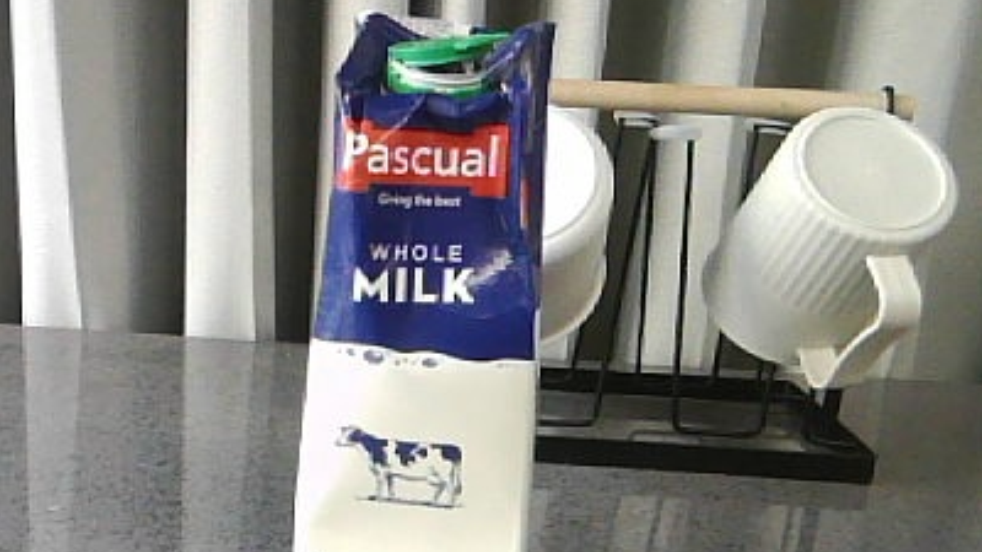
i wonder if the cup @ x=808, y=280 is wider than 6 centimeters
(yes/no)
Yes
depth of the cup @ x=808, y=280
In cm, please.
Approximately 53.0 centimeters.
